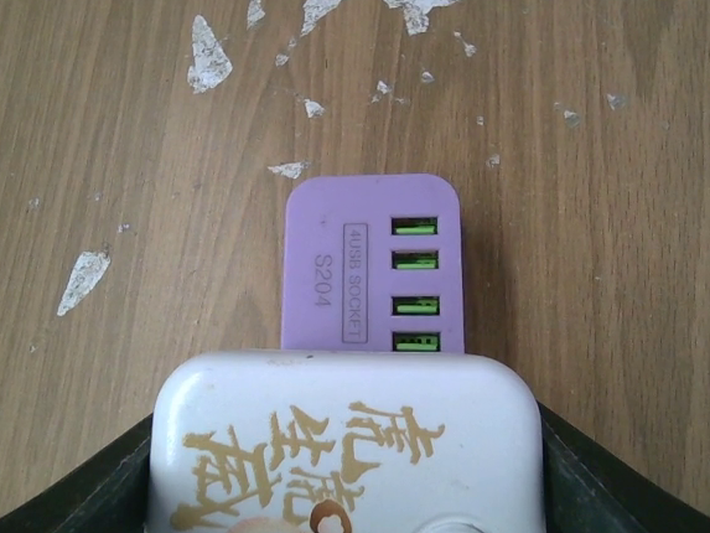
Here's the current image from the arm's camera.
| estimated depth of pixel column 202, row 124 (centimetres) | 18.3 |
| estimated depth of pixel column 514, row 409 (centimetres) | 7.1 |
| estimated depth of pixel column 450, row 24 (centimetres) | 17.5 |
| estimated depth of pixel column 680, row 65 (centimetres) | 16.1 |
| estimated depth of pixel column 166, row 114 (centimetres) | 18.6 |
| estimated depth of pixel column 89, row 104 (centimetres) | 19.2 |
